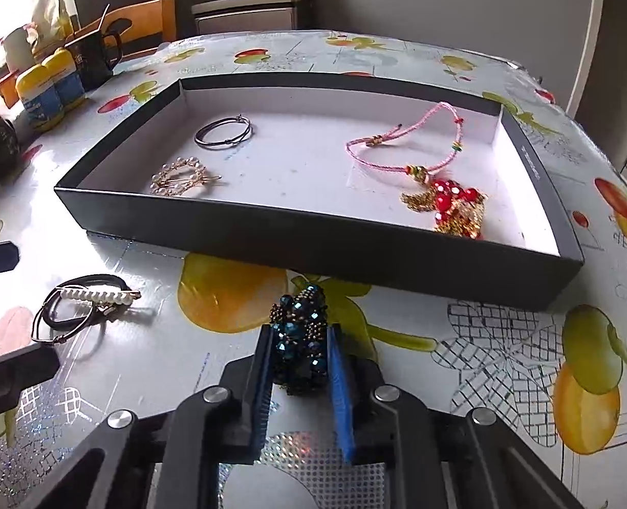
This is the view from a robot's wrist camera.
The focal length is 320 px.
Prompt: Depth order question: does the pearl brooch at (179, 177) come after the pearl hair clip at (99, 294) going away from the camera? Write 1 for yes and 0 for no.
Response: 1

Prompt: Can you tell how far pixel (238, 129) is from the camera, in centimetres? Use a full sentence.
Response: The distance from the camera to pixel (238, 129) is 24 centimetres.

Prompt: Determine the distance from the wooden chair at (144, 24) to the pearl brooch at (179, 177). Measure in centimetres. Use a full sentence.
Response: The straight-line distance between the wooden chair at (144, 24) and the pearl brooch at (179, 177) is 75 centimetres.

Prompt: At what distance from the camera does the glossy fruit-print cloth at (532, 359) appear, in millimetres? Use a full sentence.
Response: From where the picture was taken, the glossy fruit-print cloth at (532, 359) is about 118 millimetres away.

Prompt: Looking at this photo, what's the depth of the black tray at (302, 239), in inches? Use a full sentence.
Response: From where the picture was taken, the black tray at (302, 239) is about 5 inches away.

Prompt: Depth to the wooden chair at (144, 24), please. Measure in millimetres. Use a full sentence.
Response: The z-distance from the camera to the wooden chair at (144, 24) is 573 millimetres.

